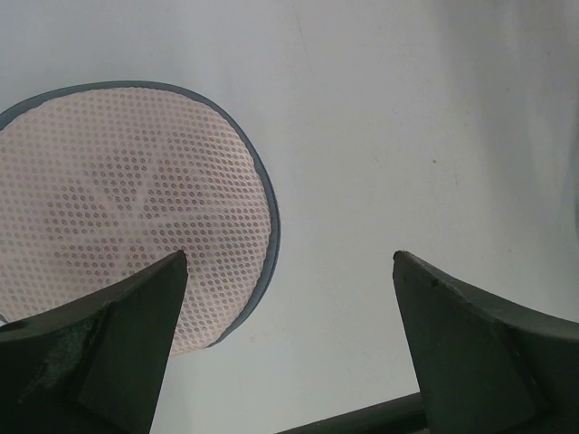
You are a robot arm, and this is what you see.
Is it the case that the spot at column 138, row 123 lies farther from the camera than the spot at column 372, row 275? no
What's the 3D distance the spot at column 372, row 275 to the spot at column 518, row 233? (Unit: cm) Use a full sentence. The Euclidean distance from the spot at column 372, row 275 to the spot at column 518, row 233 measures 19.7 centimetres.
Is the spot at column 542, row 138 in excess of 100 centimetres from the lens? no
